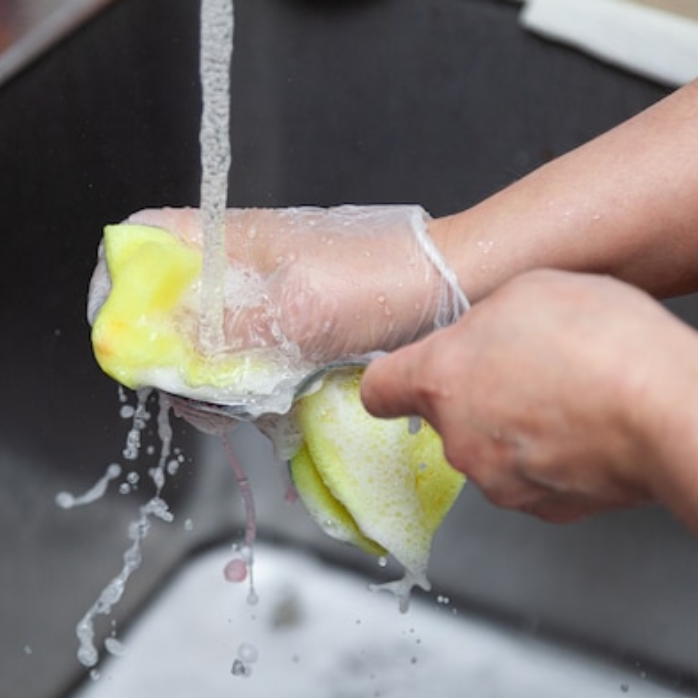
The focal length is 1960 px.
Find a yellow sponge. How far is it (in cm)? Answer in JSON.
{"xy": [331, 420], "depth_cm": 97.7}
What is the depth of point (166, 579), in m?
1.311
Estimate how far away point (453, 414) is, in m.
0.833
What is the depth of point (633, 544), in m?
1.261
